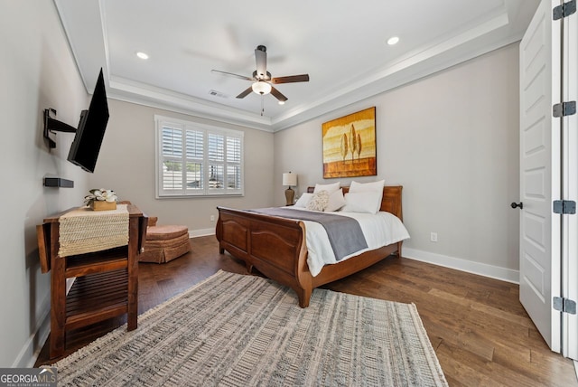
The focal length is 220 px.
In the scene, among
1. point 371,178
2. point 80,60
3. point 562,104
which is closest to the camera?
point 562,104

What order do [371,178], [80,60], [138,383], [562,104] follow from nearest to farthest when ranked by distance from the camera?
[138,383]
[562,104]
[80,60]
[371,178]

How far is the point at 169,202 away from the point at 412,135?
14.9 feet

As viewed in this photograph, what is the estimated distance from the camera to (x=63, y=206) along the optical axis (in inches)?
83.8

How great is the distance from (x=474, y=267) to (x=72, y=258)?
13.0 ft

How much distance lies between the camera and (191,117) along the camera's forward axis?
4.67 meters

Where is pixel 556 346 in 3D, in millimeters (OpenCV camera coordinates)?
(1664, 951, 1353)

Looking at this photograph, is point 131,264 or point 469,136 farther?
point 469,136

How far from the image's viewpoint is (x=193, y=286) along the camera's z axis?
230 centimetres

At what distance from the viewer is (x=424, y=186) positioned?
3078 mm

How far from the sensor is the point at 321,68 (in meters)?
3.34

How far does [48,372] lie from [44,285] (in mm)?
823

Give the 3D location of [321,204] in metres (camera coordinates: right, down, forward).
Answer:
(0.52, 0.18, 3.41)

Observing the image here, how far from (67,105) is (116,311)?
6.89 feet

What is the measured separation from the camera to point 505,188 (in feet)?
7.97

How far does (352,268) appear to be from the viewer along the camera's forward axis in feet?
7.77

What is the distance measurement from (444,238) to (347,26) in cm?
289

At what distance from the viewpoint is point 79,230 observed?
1.32m

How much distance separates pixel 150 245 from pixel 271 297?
2.00 metres

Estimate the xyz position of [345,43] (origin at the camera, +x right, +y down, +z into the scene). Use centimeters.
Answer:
(72, -191, 278)

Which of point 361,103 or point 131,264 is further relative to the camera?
point 361,103

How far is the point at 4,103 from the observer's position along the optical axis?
106 centimetres

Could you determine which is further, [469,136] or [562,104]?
[469,136]
